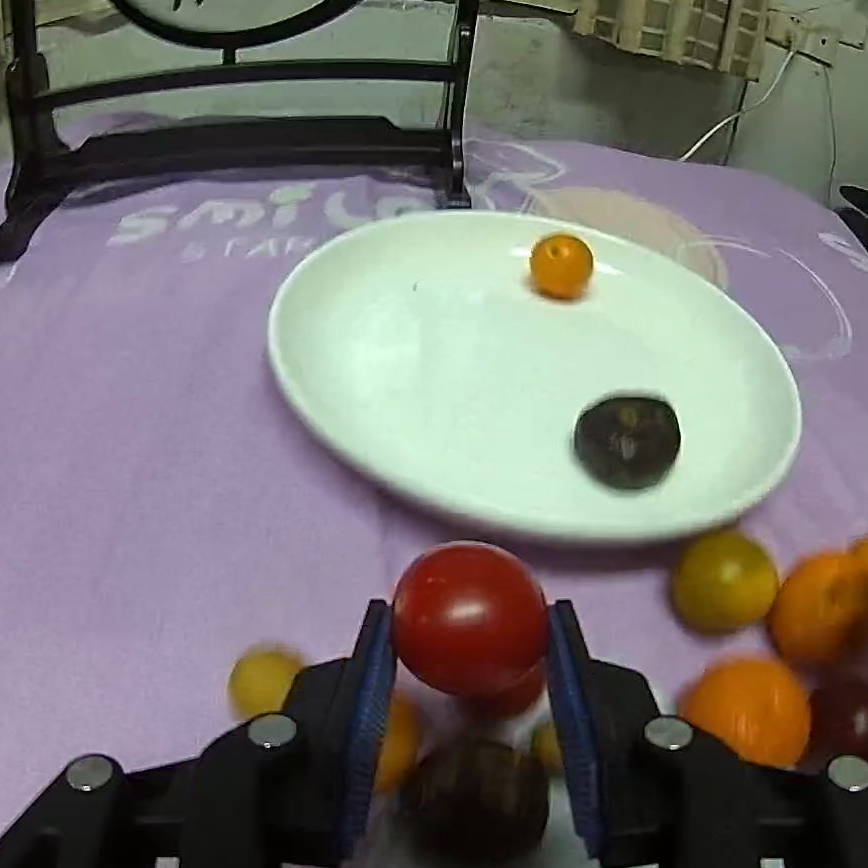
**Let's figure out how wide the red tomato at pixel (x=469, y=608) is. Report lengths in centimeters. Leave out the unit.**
2.7

